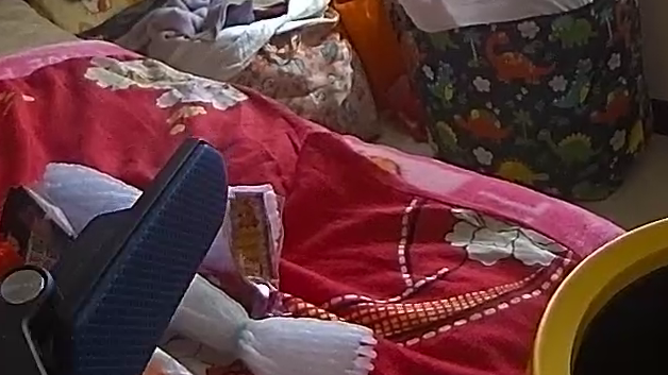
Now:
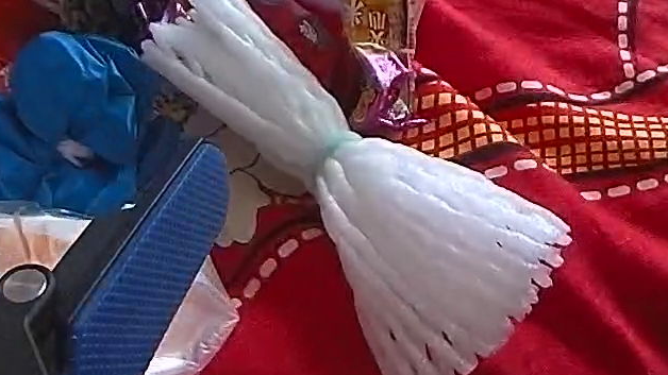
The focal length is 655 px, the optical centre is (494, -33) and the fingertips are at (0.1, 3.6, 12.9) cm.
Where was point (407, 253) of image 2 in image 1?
[296, 360]
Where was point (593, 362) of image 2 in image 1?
out of view
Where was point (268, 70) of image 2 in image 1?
[200, 288]
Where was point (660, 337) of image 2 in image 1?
out of view
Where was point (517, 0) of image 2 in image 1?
[336, 260]
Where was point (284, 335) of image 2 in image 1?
out of view
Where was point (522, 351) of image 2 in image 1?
out of view
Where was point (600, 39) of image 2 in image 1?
[390, 271]
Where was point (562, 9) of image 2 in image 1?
[364, 260]
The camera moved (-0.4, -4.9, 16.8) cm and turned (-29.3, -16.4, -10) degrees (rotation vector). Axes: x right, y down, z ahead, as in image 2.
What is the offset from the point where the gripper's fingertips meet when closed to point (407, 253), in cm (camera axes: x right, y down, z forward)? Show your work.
In image 1: (296, 360)
Lens distortion: too large to triangulate
Depth by eye ≈ 14.5 cm
Right of the camera ≈ -2.1 cm
Down from the camera ≈ 6.9 cm
Offset = (right, down, depth) − fingertips = (-2.1, 6.9, 14.5) − (0.1, 3.6, 12.9) = (-2.2, 3.3, 1.6) cm
Is that point where the fingertips would close? no
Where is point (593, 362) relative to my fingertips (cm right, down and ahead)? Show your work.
In image 1: out of view, so can't triangulate
Depth by eye ≈ 15.6 cm
Right of the camera ≈ 2.7 cm
Down from the camera ≈ 11.0 cm
Offset = (right, down, depth) − fingertips = (2.7, 11.0, 15.6) − (0.1, 3.6, 12.9) = (2.6, 7.4, 2.7) cm
Is that point where the fingertips would close? no
